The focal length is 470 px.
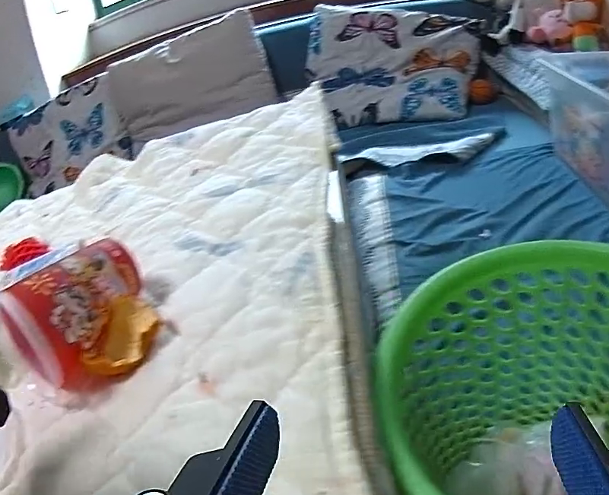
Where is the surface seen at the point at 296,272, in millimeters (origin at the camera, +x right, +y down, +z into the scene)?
(-6, 18, 335)

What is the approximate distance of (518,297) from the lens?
360mm

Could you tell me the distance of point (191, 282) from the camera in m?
0.367

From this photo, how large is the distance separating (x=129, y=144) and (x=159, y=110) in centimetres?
19.2

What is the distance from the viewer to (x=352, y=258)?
365 millimetres

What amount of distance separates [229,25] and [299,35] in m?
0.257

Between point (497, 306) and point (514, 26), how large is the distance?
128.9cm

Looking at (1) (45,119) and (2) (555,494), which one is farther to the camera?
(1) (45,119)

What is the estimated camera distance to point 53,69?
1864 mm

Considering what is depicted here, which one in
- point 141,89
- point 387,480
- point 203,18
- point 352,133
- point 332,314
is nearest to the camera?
point 387,480

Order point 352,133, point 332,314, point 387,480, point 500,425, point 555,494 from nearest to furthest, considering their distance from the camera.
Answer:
1. point 387,480
2. point 332,314
3. point 555,494
4. point 500,425
5. point 352,133

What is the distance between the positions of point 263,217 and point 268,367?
0.591ft

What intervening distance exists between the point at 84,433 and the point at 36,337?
6.7cm

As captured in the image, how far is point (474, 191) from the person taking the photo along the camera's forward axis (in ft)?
3.102

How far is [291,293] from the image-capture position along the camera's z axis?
1.047ft

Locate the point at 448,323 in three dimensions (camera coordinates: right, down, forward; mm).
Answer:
(110, 59, 346)

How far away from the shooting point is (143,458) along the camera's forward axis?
238 mm

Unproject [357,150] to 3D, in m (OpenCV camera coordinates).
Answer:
(0.142, -0.273, 1.290)

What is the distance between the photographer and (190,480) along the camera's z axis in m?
0.085

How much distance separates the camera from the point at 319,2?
1.802 meters

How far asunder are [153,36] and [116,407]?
2.136m

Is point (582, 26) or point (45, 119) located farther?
point (45, 119)
